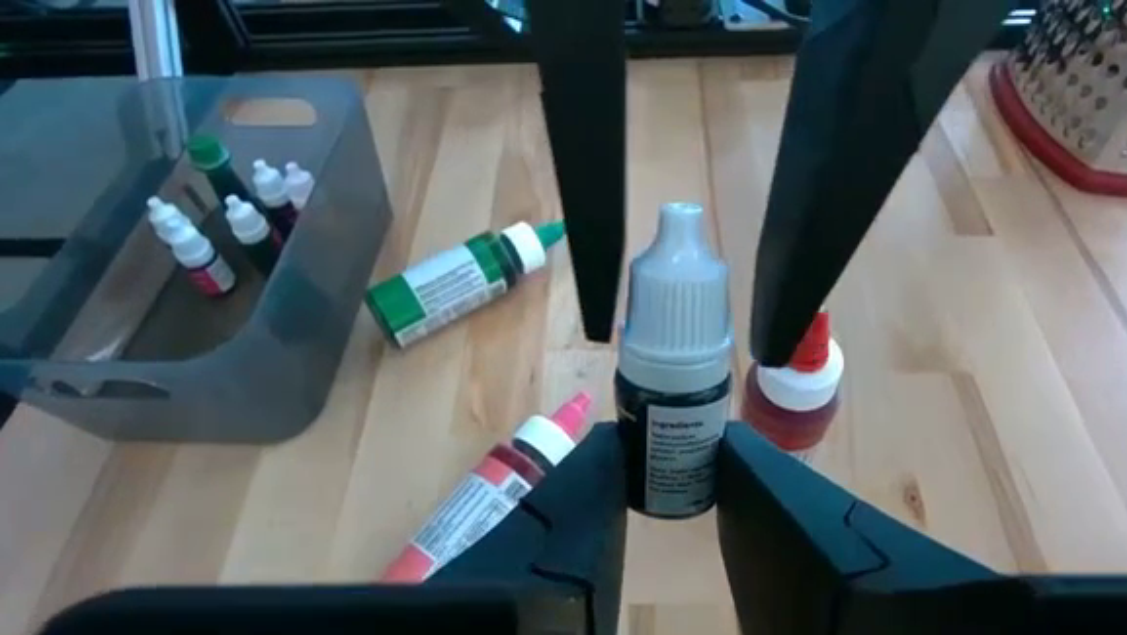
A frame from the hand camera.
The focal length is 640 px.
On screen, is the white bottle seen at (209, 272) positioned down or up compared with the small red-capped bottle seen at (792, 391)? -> up
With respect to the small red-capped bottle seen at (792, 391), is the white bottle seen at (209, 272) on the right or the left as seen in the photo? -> left
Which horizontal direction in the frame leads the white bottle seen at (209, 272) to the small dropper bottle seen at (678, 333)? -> right
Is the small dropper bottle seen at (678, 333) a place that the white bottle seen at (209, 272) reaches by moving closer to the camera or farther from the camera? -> closer
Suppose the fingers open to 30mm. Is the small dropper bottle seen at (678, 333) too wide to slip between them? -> No
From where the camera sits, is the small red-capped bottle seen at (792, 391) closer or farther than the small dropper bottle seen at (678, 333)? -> farther
